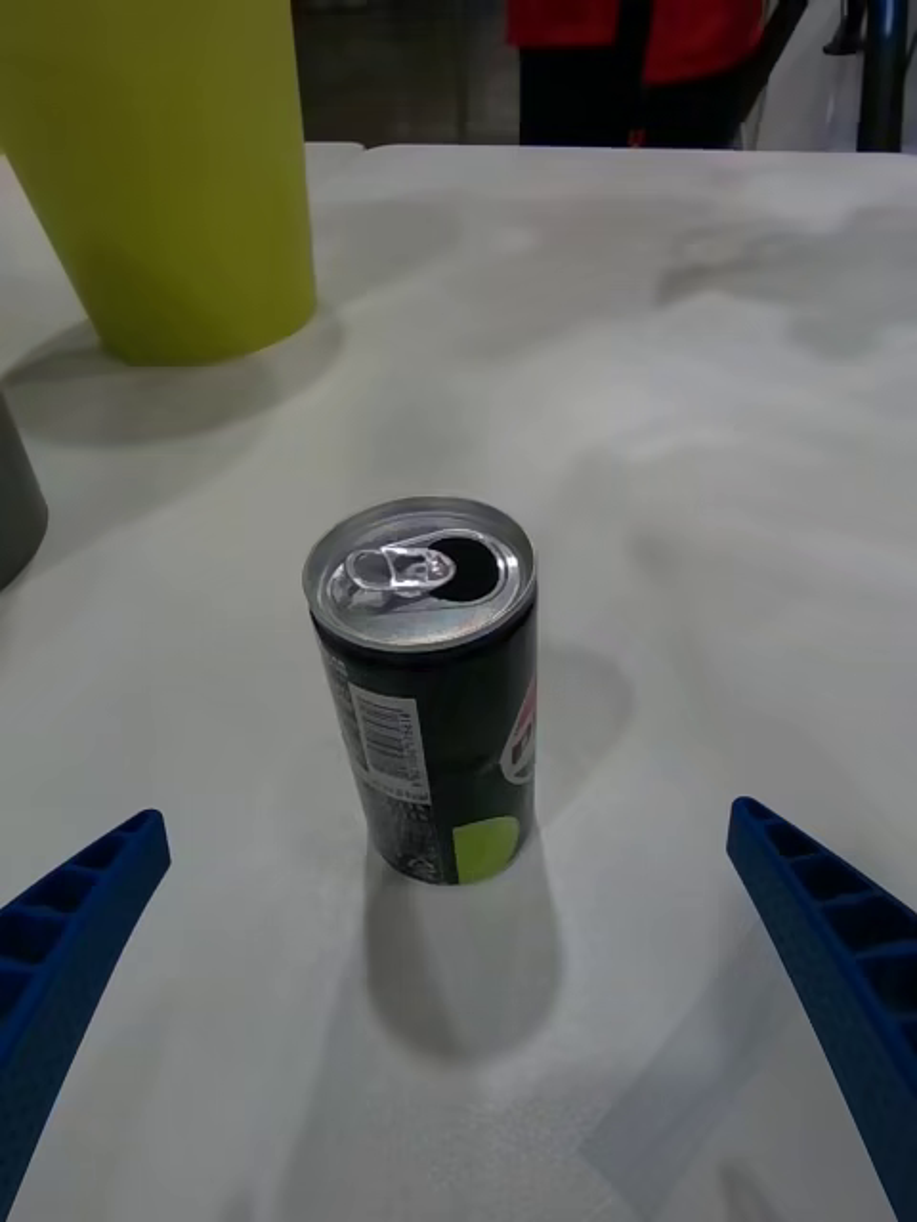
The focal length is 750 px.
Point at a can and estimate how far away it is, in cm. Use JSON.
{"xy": [428, 638], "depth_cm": 15.4}
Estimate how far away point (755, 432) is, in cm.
38.7
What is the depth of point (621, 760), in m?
0.250
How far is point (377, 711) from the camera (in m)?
0.166
